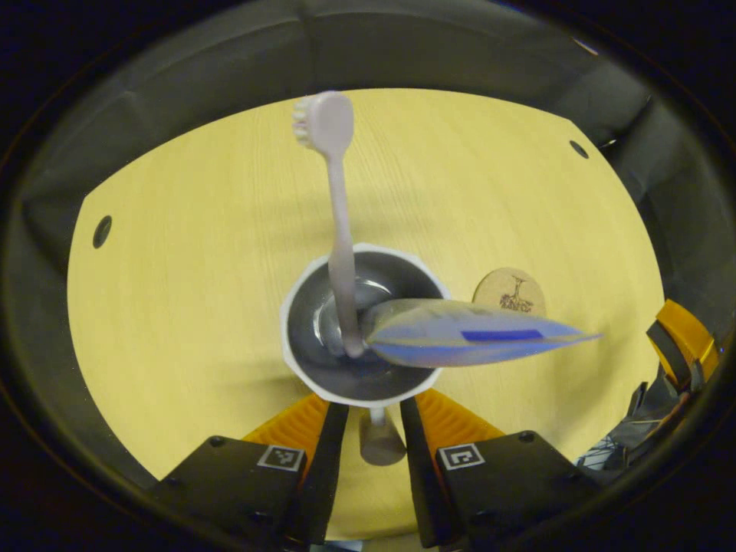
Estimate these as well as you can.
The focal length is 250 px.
[request] In this picture, how far from the camera is the spot at [320, 382]? Use centimetres.
[reply] 12.5 cm.
[request] If I'm looking through this camera, how far away is the spot at [238, 215]? Use centimetres.
[reply] 25.0 cm.
[request] Measure how far the spot at [464, 195] and the spot at [284, 281] are from each other. Use centimetres.
[reply] 24.0 cm.
[request] Which one is farther, camera-wise: the spot at [500, 206] or the spot at [284, 281]?
[reply] The spot at [500, 206].
